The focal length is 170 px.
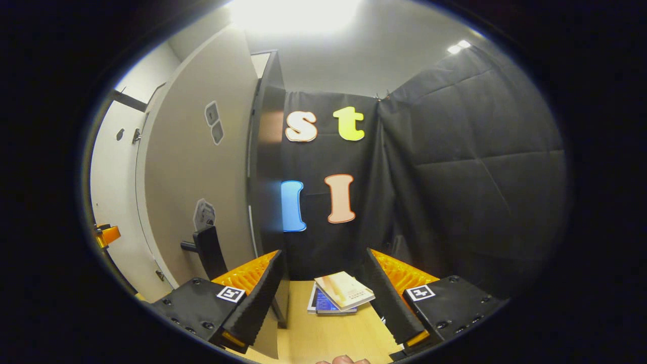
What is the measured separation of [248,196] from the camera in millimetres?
295

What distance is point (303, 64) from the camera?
34.43 inches

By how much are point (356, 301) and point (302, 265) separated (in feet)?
1.353

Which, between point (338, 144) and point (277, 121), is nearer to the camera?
point (277, 121)

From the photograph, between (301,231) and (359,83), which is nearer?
(301,231)

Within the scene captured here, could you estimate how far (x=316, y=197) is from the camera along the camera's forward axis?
32.47 inches

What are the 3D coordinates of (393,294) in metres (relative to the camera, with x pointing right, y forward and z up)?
(0.039, 0.066, -0.070)

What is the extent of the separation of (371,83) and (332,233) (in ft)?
4.079

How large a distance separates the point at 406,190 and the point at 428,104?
1.579 ft

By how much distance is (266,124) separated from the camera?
1.135 feet

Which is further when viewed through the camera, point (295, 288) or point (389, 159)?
point (389, 159)

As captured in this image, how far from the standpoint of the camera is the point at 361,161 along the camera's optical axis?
89.2 cm

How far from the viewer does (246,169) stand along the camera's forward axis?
11.59 inches

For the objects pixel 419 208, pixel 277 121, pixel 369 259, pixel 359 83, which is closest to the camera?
pixel 369 259

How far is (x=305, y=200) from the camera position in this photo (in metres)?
0.811

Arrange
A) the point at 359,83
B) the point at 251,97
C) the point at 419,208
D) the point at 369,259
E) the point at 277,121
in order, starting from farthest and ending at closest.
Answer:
the point at 359,83 > the point at 419,208 > the point at 277,121 > the point at 251,97 > the point at 369,259

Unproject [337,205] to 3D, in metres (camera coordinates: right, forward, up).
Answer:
(0.071, 0.846, -0.116)

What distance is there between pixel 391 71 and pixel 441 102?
743 millimetres

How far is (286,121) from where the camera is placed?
0.818m

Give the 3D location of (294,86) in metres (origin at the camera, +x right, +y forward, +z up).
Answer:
(-0.197, 0.857, 0.736)

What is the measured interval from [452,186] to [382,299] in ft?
1.846

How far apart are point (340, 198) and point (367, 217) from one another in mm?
210

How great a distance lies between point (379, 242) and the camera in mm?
859
